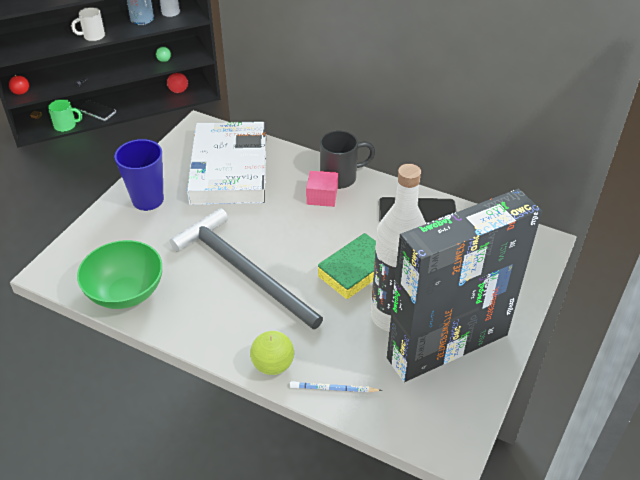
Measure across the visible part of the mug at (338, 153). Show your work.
Actual span ≈ 8.6 cm
Endpoints: (320, 139), (356, 167)
Span in pixels = √((356 - 320)² + (167 - 139)²) = 46 px
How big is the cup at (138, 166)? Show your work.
Actual span ≈ 12.5 cm
Endpoints: (138, 140), (140, 209)
Span in pixels = √((140 - 138)² + (209 - 140)²) = 69 px
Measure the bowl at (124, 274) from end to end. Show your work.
Actual span ≈ 13.3 cm
Endpoints: (77, 274), (161, 274)
Span in pixels = 161 - 77 = 84 px
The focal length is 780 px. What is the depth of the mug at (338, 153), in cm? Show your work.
Distance from the camera = focal length · actual span / span in pixels = 780 · 8.6 / 46 = 145.8 cm
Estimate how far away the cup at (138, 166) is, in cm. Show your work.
Distance from the camera = focal length · actual span / span in pixels = 780 · 12.5 / 69 = 141.3 cm
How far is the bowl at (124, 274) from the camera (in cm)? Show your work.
Distance from the camera = focal length · actual span / span in pixels = 780 · 13.3 / 84 = 123.5 cm
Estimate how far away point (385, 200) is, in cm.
144.6
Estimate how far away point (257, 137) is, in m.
1.535
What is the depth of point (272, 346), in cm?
114.5
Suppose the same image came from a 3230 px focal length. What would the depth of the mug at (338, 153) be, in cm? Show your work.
Distance from the camera = focal length · actual span / span in pixels = 3230 · 8.6 / 46 = 603.9 cm
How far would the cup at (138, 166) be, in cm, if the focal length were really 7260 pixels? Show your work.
Distance from the camera = focal length · actual span / span in pixels = 7260 · 12.5 / 69 = 1315.2 cm
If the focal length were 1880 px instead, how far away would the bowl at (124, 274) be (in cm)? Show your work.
Distance from the camera = focal length · actual span / span in pixels = 1880 · 13.3 / 84 = 297.7 cm
